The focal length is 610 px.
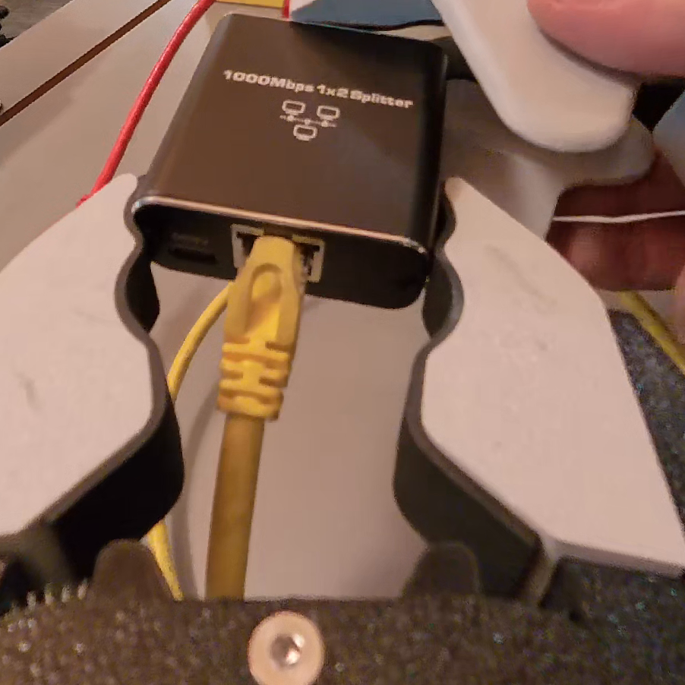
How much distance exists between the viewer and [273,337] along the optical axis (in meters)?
0.10

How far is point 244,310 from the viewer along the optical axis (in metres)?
0.10

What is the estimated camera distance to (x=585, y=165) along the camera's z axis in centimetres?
14.8

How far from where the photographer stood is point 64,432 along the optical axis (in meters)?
0.07

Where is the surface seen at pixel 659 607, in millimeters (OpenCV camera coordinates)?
(28, 23, 64)

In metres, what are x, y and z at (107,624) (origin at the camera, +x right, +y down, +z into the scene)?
(-0.020, 0.022, 0.054)

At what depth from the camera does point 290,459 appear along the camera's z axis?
8.70 inches

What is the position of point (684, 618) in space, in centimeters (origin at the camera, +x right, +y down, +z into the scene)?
(3.0, 2.3, 6.3)

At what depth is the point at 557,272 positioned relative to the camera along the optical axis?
0.10 m

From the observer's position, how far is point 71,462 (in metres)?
0.07

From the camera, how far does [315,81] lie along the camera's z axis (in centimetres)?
11.5

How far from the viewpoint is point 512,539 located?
0.07 meters
